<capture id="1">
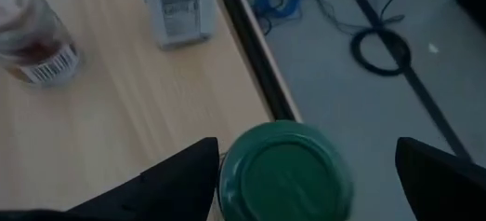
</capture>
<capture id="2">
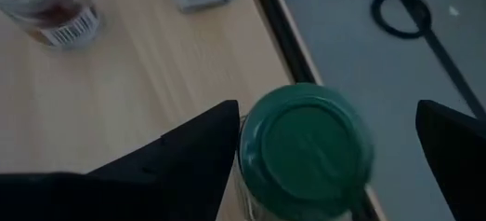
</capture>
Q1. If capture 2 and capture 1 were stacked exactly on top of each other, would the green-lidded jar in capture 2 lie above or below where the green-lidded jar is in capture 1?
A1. Above

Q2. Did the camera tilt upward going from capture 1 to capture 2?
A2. No

